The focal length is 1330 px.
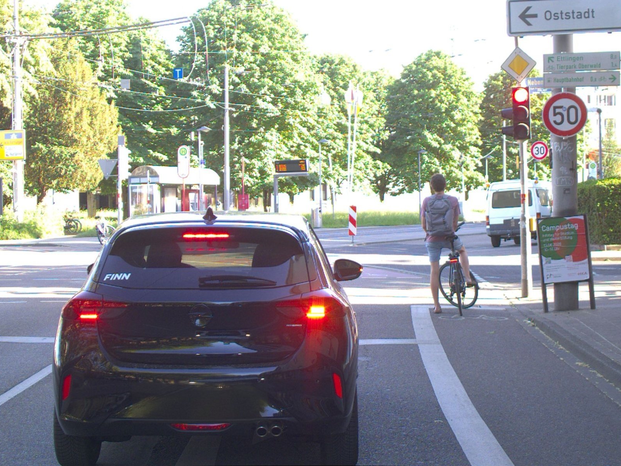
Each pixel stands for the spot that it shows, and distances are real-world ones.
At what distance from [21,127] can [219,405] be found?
5005 centimetres

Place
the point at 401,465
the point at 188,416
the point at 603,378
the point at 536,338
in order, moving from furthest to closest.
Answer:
the point at 536,338, the point at 603,378, the point at 401,465, the point at 188,416

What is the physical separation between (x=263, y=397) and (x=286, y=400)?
0.12 metres

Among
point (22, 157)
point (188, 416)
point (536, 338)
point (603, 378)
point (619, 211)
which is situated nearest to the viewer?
point (188, 416)

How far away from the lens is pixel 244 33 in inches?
2906

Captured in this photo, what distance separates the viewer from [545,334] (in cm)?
1532

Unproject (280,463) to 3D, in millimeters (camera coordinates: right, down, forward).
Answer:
(-168, 1274, 7388)

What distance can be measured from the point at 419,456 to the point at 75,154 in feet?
183

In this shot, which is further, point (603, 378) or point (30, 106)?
point (30, 106)

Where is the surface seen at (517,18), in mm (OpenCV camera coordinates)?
(2673, -2754, 17241)

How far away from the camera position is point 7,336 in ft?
48.1

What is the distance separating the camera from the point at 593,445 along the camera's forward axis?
836 centimetres

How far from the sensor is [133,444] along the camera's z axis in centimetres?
742

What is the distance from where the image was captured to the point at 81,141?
63076mm

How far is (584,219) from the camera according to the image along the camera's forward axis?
126ft

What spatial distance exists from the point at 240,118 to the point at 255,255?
232 ft

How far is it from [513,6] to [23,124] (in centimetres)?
4067

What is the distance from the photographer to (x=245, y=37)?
242 ft

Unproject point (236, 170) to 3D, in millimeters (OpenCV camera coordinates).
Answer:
(-4220, -3549, 75658)

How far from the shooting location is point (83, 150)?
6261 centimetres

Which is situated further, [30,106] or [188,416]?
[30,106]

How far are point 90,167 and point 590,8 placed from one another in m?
48.1

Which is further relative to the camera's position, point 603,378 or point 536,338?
point 536,338
